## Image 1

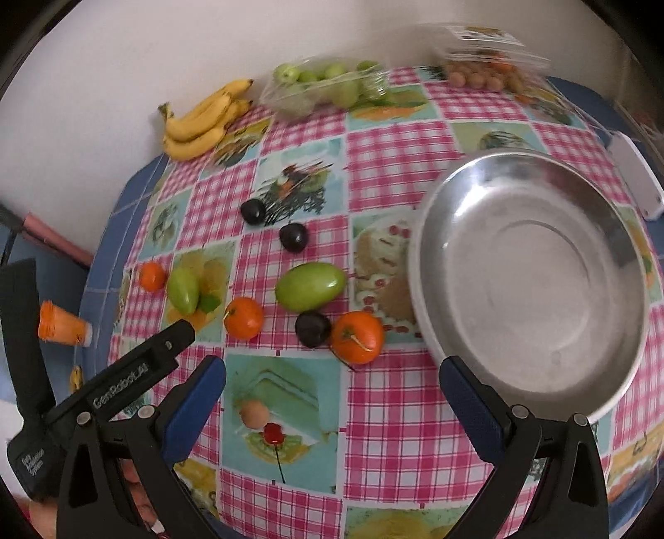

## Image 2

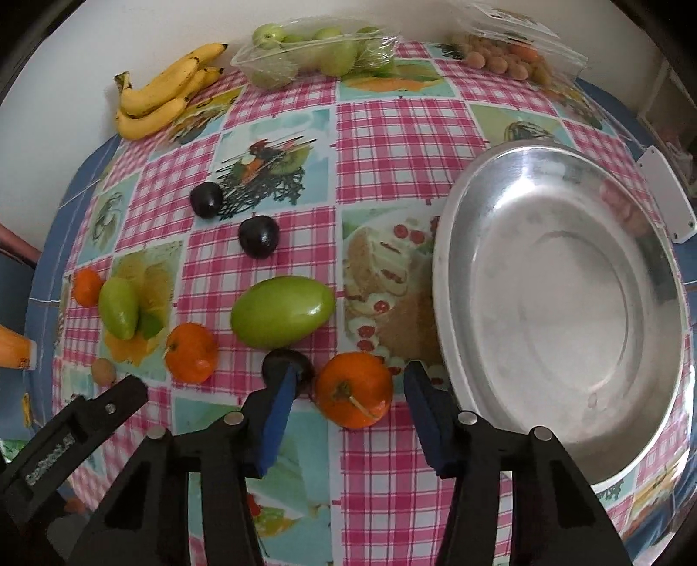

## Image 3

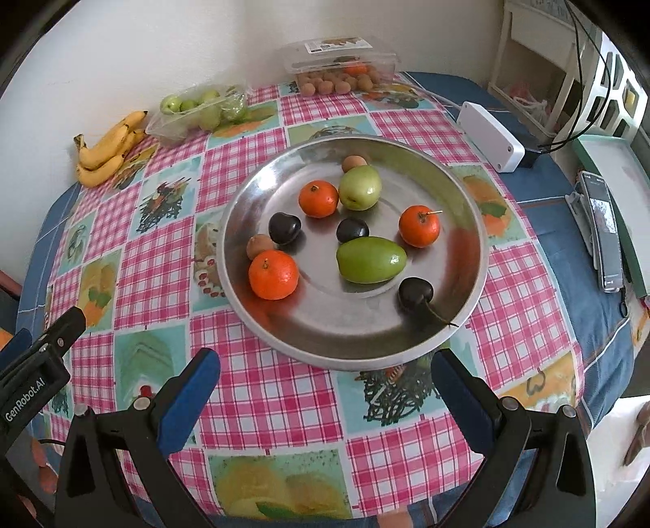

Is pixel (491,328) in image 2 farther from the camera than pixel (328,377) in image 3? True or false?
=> false
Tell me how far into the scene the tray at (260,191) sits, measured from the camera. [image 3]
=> around 9.3 inches
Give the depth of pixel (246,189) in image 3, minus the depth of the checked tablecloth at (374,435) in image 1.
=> 2.5 inches
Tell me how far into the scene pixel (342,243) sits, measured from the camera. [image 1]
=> around 8.9 inches
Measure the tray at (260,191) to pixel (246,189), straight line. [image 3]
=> around 0.6 inches
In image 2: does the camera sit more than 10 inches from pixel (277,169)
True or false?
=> false
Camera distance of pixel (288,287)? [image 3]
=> around 7.6 inches
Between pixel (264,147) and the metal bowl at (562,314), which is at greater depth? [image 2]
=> pixel (264,147)
